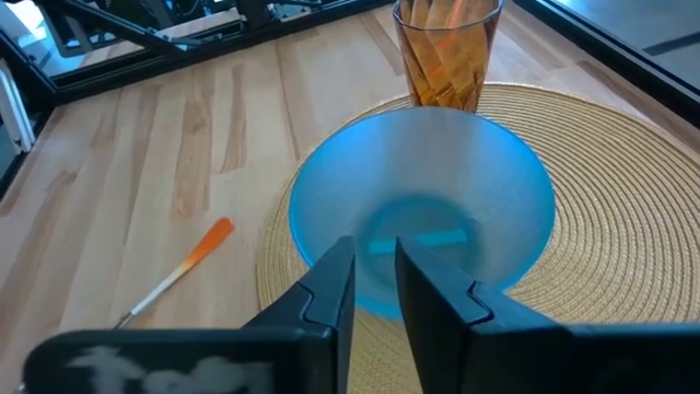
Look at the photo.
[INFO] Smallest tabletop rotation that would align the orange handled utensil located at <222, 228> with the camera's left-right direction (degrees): 54
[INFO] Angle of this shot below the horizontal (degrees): 50
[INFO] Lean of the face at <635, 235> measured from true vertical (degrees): 88
